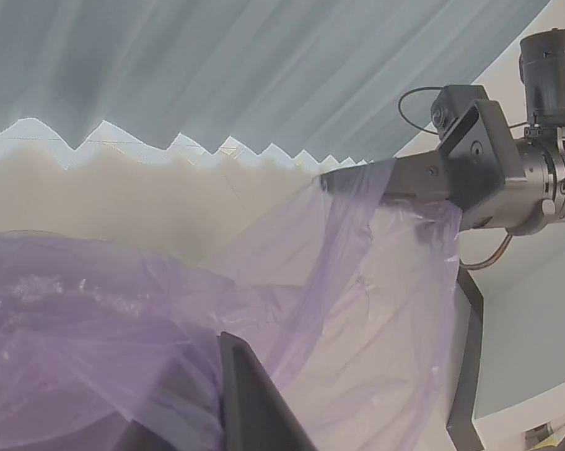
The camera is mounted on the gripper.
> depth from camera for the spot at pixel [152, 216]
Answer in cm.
63.8 centimetres, roughly.
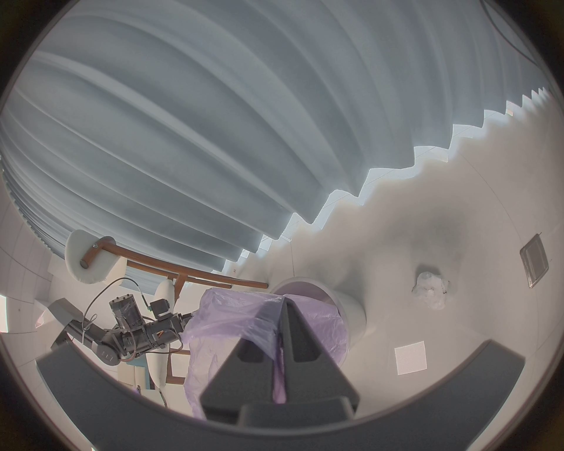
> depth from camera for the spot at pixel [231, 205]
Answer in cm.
54.8 centimetres, roughly.
